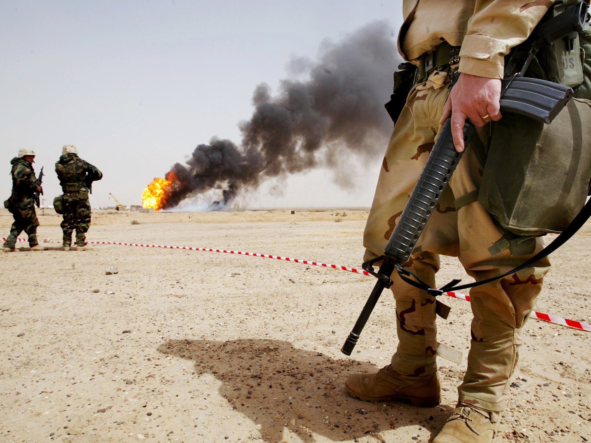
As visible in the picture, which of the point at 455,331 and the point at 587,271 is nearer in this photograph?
the point at 455,331

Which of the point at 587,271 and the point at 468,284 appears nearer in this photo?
the point at 468,284

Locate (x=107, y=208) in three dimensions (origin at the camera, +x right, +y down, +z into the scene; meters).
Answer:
(-20.02, -1.43, 40.69)

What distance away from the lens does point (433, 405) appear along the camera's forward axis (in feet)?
5.90

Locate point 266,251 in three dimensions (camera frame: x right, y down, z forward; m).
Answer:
(-0.58, 0.58, 7.53)

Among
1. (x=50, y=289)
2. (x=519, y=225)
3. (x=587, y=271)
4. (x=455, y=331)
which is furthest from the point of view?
(x=587, y=271)

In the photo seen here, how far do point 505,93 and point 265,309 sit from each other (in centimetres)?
250

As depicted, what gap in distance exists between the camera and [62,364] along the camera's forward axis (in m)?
2.27

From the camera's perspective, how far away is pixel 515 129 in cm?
139

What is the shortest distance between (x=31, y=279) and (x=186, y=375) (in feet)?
12.2

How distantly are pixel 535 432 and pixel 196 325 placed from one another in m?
2.22

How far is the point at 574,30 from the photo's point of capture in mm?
1309

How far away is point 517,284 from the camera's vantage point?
4.89 feet

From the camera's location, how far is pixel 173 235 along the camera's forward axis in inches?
458

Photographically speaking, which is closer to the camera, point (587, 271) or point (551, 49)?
point (551, 49)

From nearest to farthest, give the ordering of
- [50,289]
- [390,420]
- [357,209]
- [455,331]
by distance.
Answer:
[390,420], [455,331], [50,289], [357,209]

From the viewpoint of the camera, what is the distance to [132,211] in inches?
1104

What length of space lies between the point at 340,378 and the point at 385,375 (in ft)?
1.09

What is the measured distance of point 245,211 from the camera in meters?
21.4

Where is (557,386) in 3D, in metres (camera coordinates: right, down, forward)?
(1.37, 0.86, 2.00)

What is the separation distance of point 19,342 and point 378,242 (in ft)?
8.38

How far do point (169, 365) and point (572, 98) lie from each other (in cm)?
233

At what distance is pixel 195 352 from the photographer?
2416 millimetres
